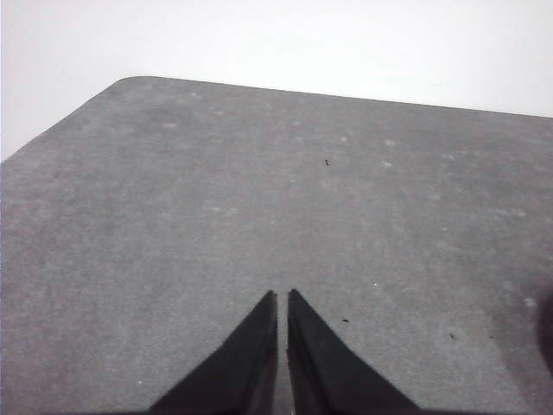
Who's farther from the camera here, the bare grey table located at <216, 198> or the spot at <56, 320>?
The bare grey table located at <216, 198>.
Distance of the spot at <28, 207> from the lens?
Roughly 0.348 m.
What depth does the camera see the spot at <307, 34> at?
Roughly 0.650 m.
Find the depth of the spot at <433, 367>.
Roughly 0.248 m.
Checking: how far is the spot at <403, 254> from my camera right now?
Roughly 0.342 m.
